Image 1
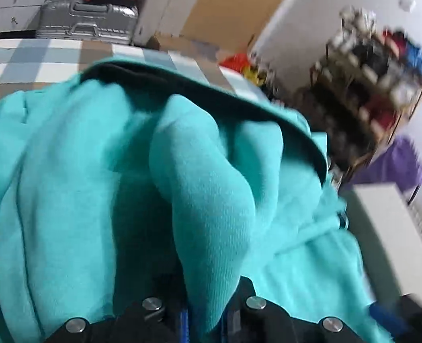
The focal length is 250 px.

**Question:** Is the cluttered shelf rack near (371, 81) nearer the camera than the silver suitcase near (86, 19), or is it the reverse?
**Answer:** silver suitcase

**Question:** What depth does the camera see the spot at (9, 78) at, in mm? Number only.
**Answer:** 247

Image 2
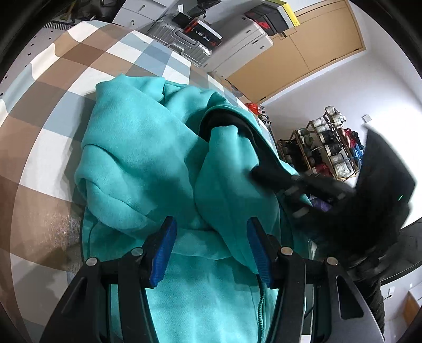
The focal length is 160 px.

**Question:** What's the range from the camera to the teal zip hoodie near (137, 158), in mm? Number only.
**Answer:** 117

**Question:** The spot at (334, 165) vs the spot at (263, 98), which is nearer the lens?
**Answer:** spot at (334, 165)

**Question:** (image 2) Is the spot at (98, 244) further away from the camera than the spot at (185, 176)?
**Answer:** No.

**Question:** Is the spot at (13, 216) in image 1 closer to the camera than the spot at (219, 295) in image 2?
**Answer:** Yes.

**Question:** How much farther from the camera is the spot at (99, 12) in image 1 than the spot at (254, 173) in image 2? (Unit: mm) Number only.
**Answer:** 660

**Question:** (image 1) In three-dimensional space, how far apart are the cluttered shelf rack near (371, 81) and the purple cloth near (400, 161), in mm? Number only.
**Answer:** 449

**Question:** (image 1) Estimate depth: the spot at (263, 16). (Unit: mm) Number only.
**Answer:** 1763

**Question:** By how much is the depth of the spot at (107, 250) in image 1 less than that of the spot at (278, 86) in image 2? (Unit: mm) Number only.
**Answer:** 1596

